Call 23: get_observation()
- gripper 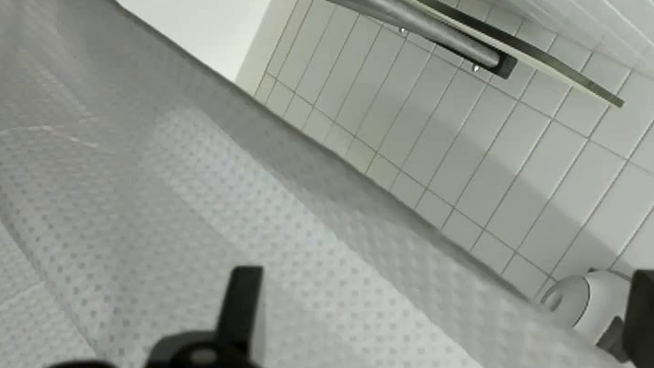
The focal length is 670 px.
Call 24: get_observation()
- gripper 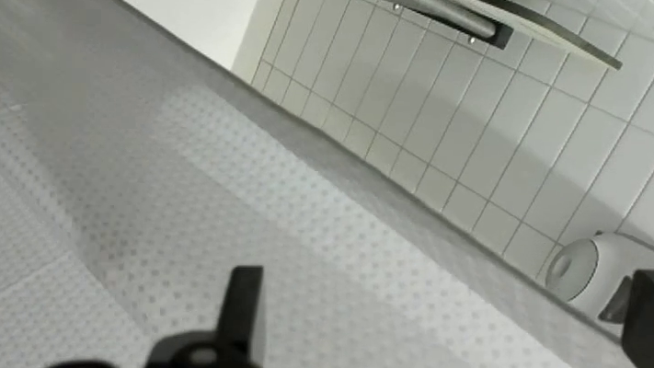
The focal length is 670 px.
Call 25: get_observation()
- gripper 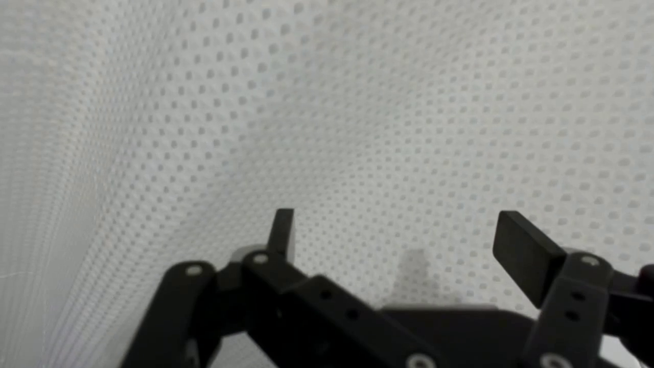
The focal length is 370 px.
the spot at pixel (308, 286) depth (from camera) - 4 in.
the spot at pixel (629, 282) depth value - 4 in.
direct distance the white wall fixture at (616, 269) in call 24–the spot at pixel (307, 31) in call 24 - 34 in.
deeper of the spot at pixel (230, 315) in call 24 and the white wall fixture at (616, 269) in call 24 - The white wall fixture at (616, 269) in call 24.
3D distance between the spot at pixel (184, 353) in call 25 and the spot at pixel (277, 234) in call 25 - 2 in.
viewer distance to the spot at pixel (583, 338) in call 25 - 3 in.
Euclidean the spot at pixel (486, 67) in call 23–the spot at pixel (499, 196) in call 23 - 9 in.
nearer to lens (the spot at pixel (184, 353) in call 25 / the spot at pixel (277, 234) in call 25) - The spot at pixel (184, 353) in call 25.
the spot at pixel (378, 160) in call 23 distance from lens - 56 in.
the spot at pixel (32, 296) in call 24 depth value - 18 in.
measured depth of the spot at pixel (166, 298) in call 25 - 4 in.
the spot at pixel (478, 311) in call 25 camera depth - 4 in.
